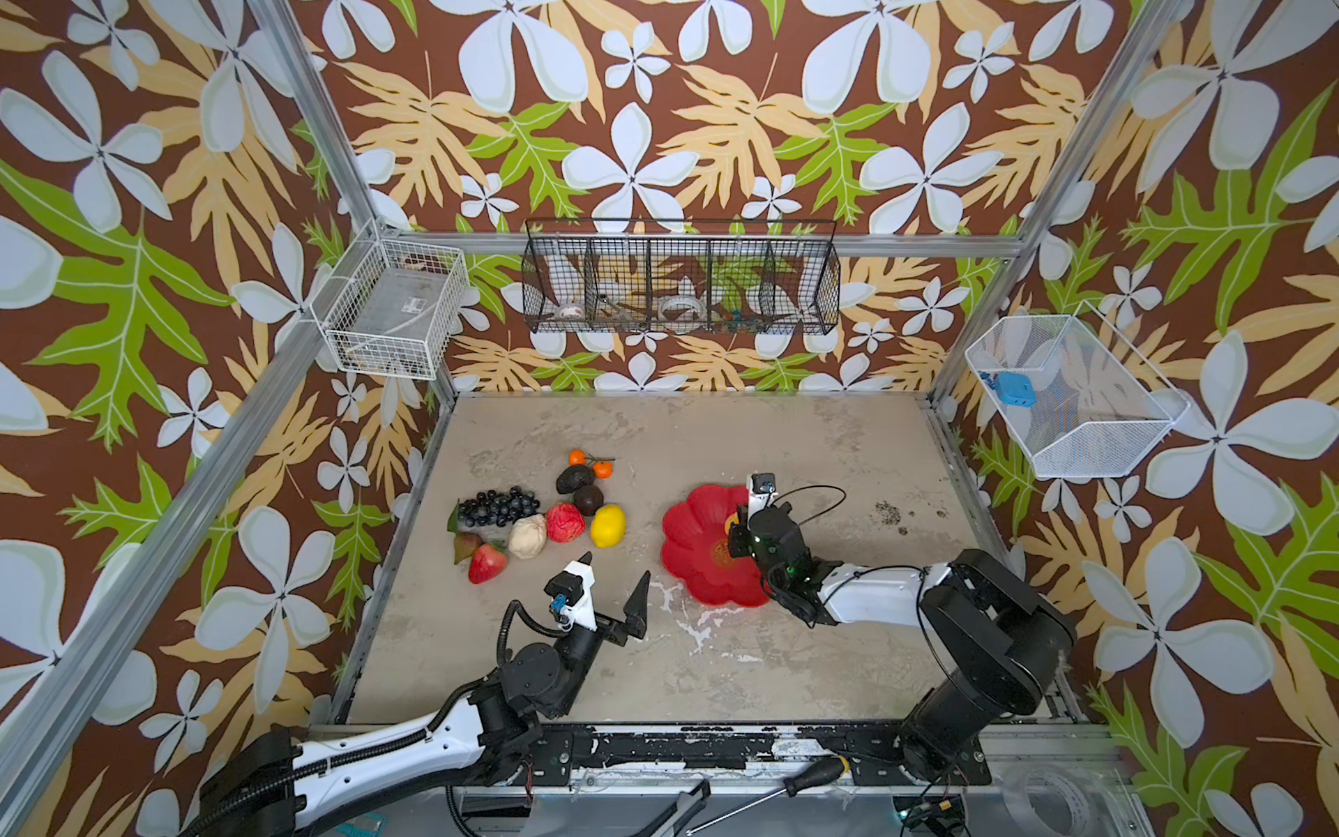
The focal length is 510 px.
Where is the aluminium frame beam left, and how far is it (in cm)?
(253, 427), 62.4 cm
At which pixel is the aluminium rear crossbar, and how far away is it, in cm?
(425, 241), 92.8 cm
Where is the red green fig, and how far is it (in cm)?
(465, 543), 93.4 cm
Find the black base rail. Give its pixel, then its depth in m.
(869, 752), 0.759 m
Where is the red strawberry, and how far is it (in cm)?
(488, 561), 91.0 cm
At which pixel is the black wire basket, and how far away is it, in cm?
(784, 273), 98.1 cm
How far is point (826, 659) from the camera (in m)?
0.850
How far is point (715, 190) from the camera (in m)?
0.883
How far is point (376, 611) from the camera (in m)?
0.941
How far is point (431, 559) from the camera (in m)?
0.956
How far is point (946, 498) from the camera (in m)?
1.051
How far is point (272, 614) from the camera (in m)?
0.702
